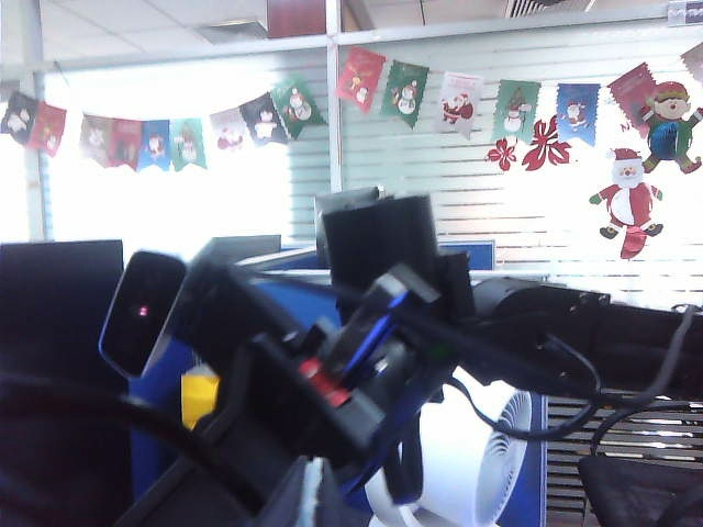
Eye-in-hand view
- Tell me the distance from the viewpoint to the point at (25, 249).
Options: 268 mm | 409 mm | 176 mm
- 409 mm
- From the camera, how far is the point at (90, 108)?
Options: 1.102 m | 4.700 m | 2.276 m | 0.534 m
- 2.276 m
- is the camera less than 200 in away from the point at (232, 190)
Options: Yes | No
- Yes
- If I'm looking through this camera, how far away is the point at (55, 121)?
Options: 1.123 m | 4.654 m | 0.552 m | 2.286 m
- 2.286 m
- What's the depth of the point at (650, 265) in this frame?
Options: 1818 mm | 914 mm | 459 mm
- 1818 mm
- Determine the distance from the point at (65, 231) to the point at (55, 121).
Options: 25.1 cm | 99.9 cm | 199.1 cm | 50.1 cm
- 50.1 cm
